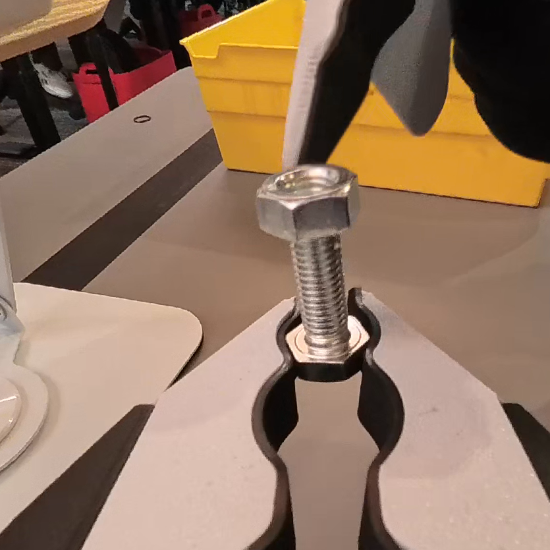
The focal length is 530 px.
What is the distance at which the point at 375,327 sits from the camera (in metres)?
0.114

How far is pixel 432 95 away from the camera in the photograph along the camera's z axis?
0.161 m

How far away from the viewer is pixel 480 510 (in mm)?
67

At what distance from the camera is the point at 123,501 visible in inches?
2.94

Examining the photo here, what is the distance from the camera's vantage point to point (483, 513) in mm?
67

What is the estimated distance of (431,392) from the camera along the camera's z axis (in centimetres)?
9.3

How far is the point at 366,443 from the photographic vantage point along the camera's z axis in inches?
9.06
